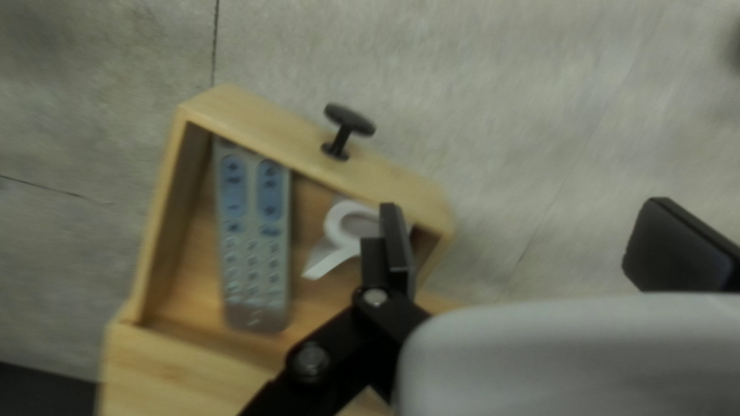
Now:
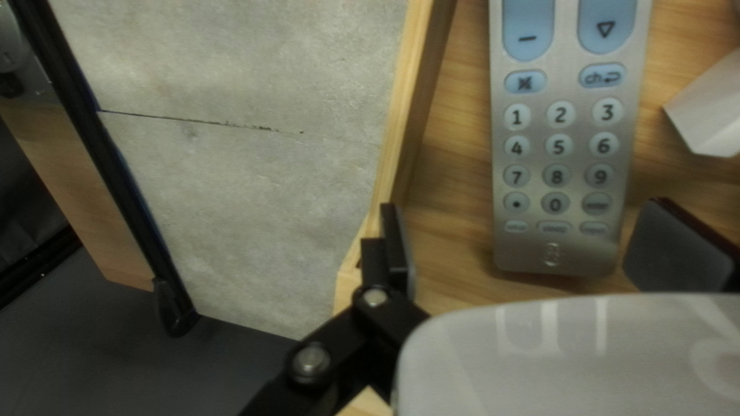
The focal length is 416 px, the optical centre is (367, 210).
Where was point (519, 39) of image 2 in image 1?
[230, 207]
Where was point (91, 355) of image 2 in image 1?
out of view
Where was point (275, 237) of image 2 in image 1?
[74, 284]
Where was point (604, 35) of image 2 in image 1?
[268, 214]
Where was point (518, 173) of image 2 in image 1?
[232, 272]
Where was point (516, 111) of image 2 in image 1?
[229, 240]
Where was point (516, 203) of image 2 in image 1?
[232, 289]
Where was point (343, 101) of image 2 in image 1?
[147, 188]
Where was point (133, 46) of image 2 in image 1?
out of view
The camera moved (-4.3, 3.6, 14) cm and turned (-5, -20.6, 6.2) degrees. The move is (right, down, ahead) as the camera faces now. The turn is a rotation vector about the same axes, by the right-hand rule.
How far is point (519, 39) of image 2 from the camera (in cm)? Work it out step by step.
In image 1: (230, 207)
Lens distortion: small
With the camera's turn undone = (230, 207) rotated by (5, 20.6, -6.2) degrees = (382, 178)
Disparity in y = 178 − 39 = 139 px
Pixels from centre = 178 − 210 = -32 px
Depth = (focal length × move down − pixels from centre × move ahead) / disparity = (416 × 3.6 − (-32) × 14) / 139 = (1497.6 − (-448)) / 139 = 1945.6 / 139 = 14.0 cm
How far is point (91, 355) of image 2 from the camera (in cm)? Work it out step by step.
In image 1: out of view, so can't triangulate
Estimated depth ≈ 61.9 cm
